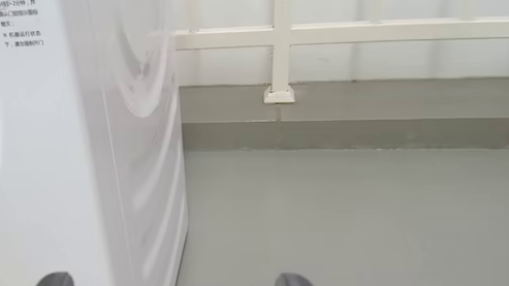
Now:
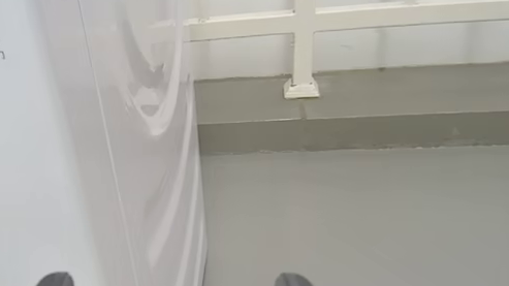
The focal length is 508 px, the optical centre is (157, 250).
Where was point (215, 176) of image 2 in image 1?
[198, 168]
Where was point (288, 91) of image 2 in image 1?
[267, 97]
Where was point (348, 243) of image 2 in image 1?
[309, 224]
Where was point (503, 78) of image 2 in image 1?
[457, 91]
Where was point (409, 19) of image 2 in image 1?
[374, 36]
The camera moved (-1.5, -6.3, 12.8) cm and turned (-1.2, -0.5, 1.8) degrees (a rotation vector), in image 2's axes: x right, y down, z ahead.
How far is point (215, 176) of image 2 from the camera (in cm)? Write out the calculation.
Same point in image 1: (198, 168)
Lens distortion: small
Corrected for the turn = (198, 168) rotated by (1.2, 0.5, -1.8) degrees = (200, 156)
Disparity in y = 156 - 176 = -20 px
Pixels from centre = 156 - 250 = -94 px
Depth = (focal length · move down - pixels from centre · move ahead) / disparity = (508 · (-6.3) - (-94) · 12.8) / (-20) = (-3200.4 - (-1203.2)) / (-20) = -1997.2 / (-20) = 99.9 cm
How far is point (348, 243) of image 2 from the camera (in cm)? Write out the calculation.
Same point in image 1: (309, 224)
Lens distortion: small
Corrected for the turn = (309, 224) rotated by (1.2, 0.5, -1.8) degrees = (313, 208)
Disparity in x = 313 - 348 = -35 px
Pixels from centre = 313 - 157 = 156 px
Depth = (focal length · move right - pixels from centre · move ahead) / disparity = (508 · (-1.5) - 156 · 12.8) / (-35) = (-762 - 1996.8) / (-35) = -2758.8 / (-35) = 78.8 cm
